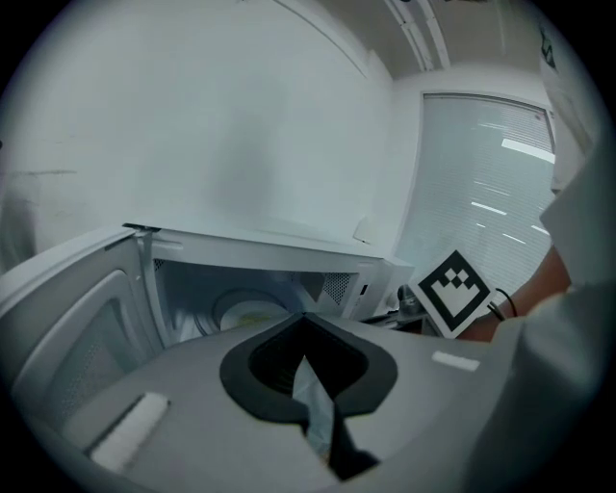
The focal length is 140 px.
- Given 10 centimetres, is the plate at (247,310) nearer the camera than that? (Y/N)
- N
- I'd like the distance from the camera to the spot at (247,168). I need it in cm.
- Estimated at 50.1 centimetres.
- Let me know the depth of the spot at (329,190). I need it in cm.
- It's 80.0 centimetres away.
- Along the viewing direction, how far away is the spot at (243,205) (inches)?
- Close to 21.6 inches.
